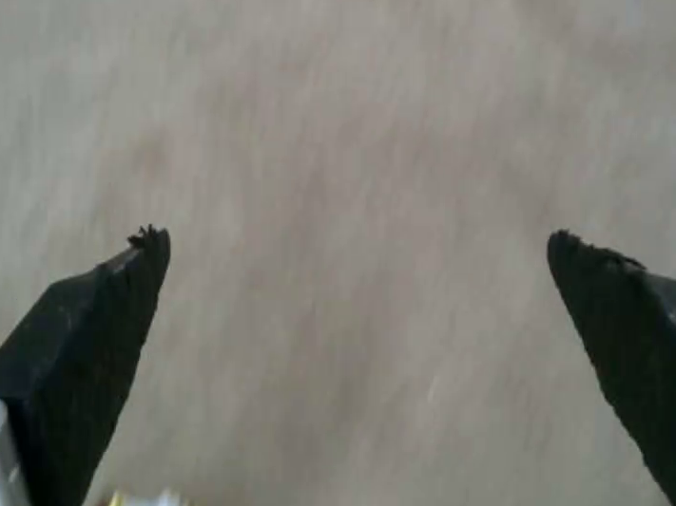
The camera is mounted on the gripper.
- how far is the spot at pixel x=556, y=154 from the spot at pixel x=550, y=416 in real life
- 168 mm.
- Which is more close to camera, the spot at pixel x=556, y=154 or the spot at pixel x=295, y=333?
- The spot at pixel x=295, y=333.
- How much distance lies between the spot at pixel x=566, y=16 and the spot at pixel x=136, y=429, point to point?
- 459 mm.
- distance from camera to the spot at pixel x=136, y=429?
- 274 mm.
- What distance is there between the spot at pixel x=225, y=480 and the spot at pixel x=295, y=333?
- 80 mm.
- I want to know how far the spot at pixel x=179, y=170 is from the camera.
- 343 mm.
